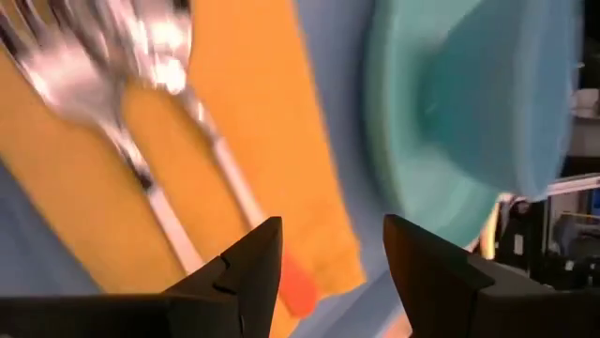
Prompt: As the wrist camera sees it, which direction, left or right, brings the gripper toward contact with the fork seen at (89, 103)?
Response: left

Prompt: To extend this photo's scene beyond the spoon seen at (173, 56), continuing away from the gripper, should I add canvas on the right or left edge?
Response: left

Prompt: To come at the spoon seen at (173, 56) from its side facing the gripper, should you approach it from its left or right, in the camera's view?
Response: right

